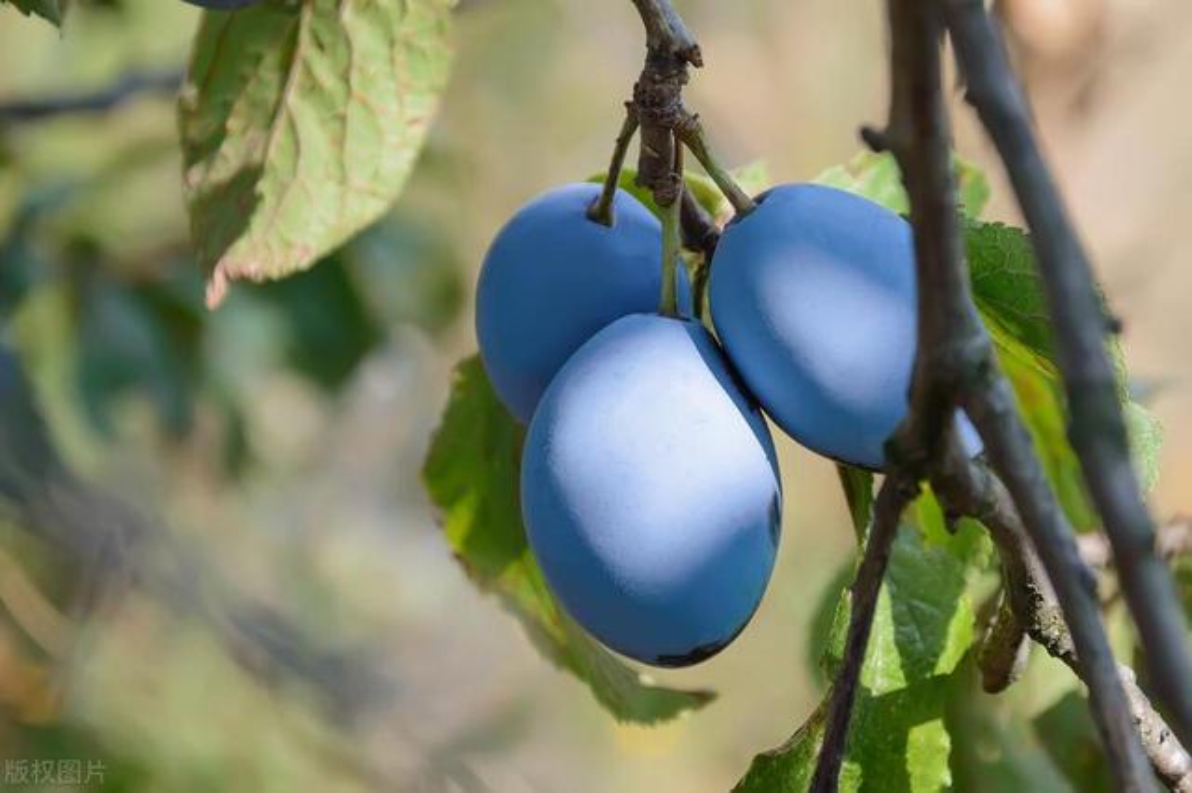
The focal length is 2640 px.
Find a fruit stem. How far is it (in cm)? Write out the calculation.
Position in the image: (673, 237)
Endpoints: (667, 315), (677, 140)
Apparent size = √((677 − 667)² + (315 − 140)²) = 175 px
Actual size ≈ 2.0 cm
Distance = focal length × actual size / apparent size = 2640 × 2.0 / 175 = 30.2 cm
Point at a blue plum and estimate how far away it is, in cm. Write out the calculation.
Position in the image: (652, 490)
Endpoints: (634, 315), (675, 665)
Apparent size = √((675 − 634)² + (665 − 315)²) = 352 px
Actual size ≈ 3.7 cm
Distance = focal length × actual size / apparent size = 2640 × 3.7 / 352 = 27.8 cm
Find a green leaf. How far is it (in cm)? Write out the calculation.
Position in the image: (505, 550)
Endpoints: (446, 416), (632, 721)
Apparent size = √((632 − 446)² + (721 − 416)²) = 357 px
Actual size ≈ 5.0 cm
Distance = focal length × actual size / apparent size = 2640 × 5.0 / 357 = 37.0 cm
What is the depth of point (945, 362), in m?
0.224
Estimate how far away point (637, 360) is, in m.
0.283
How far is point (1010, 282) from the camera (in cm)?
30.6
